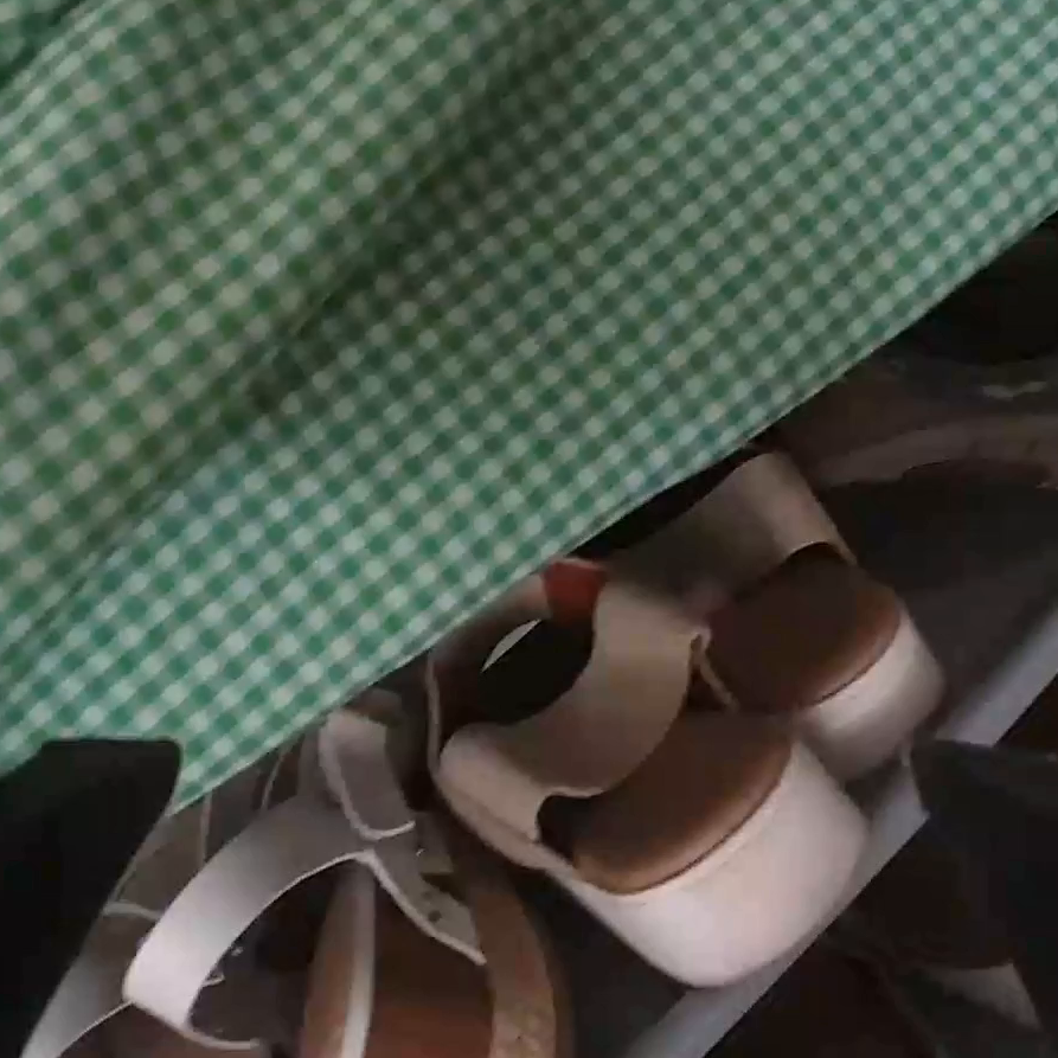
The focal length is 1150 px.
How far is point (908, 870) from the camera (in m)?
0.43
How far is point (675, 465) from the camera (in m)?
0.21
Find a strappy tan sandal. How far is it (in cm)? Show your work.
Location: (601, 752)
Edges: (559, 885), (714, 673)
Size in pixels = sqrt((714 - 559)**2 + (885 - 673)**2) = 263 px
Actual size ~ 7.5 cm
Distance from the camera = focal length * actual size / size in pixels = 1150 * 7.5 / 263 = 32.8 cm
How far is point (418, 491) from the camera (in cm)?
20.0
